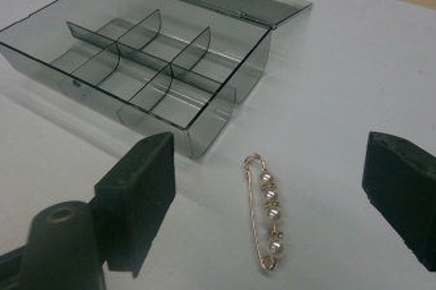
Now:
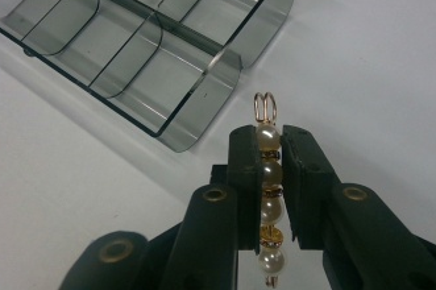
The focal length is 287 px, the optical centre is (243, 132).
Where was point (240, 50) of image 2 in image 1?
[236, 86]
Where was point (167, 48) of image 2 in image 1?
[173, 94]
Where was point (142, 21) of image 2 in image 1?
[157, 73]
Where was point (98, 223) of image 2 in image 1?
hidden
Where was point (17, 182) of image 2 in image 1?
[38, 195]
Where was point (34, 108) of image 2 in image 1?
[58, 137]
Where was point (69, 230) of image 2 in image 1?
hidden
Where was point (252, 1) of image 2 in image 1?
[237, 64]
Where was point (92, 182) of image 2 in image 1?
hidden
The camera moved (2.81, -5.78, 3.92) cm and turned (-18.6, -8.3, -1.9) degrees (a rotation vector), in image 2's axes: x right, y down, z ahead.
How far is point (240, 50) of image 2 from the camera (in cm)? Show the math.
In image 1: (236, 86)
Lens distortion: small
Corrected for the turn = (236, 86) rotated by (18.6, 8.3, 1.9) degrees = (283, -19)
Shift in y = -19 - 50 = -69 px
Pixels from centre = -19 - 132 = -151 px
Depth = (focal length * move down - pixels from centre * move ahead) / shift = (287 * (-5.78) - (-151) * 3.92) / (-69) = (-1658.86 - (-591.92)) / (-69) = -1066.94 / (-69) = 15.5 cm
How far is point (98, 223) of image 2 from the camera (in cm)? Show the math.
In image 1: hidden, so can't triangulate
Depth by eye ~ 16.0 cm
